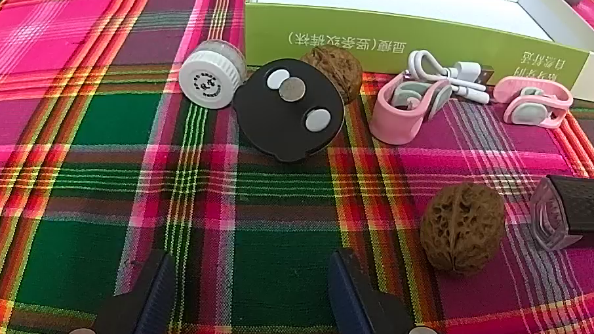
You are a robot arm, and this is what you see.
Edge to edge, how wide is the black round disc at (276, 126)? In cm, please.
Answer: 4.1 centimeters.
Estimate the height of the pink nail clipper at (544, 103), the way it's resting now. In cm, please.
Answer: 1.7 centimeters.
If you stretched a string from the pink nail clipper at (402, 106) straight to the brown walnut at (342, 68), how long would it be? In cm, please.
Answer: 3.1 centimeters.
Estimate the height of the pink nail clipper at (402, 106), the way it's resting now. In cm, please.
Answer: 1.8 centimeters.
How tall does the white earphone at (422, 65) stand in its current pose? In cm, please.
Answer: 2.8 centimeters.
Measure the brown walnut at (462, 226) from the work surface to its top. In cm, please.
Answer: 2.7 centimeters.
